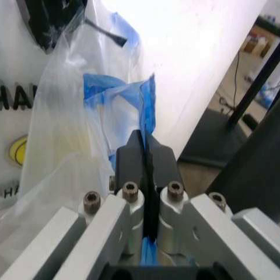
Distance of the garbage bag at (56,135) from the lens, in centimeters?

About 29.2 centimeters.

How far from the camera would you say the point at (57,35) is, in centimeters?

About 21.9 centimeters from the camera.

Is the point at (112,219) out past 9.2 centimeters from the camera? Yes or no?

No

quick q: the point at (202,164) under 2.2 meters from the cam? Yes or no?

Yes

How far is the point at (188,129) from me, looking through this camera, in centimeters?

Its depth is about 64.8 centimeters.

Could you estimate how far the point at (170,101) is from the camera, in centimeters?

It's 49.5 centimeters away.

